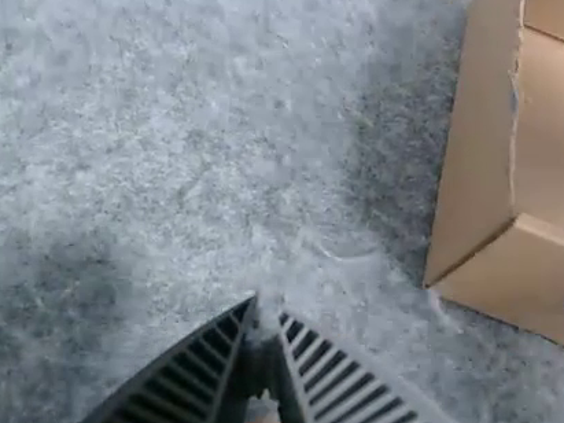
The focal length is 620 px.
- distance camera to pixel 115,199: 18.5 centimetres
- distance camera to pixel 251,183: 20.2 centimetres
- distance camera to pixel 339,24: 25.1 centimetres
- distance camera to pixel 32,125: 19.0 centimetres
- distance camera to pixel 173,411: 9.5 centimetres
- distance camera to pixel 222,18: 23.4 centimetres
